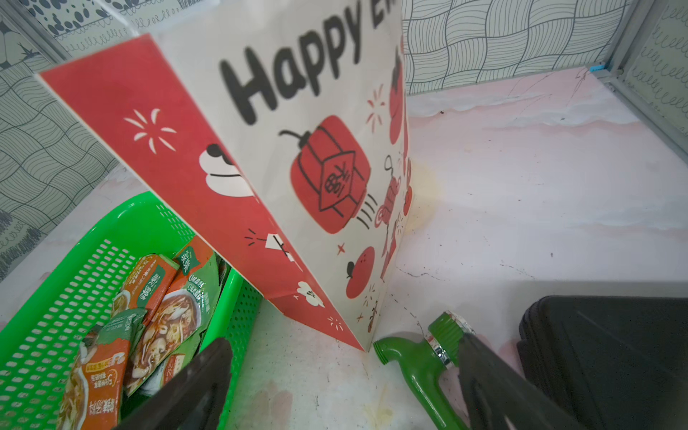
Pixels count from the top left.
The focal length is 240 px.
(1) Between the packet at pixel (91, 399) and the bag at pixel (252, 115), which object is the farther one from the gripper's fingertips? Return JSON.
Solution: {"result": "packet"}
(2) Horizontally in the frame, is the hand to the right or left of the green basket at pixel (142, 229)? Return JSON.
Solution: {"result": "right"}
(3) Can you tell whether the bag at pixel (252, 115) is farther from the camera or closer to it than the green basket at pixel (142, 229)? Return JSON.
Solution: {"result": "closer"}
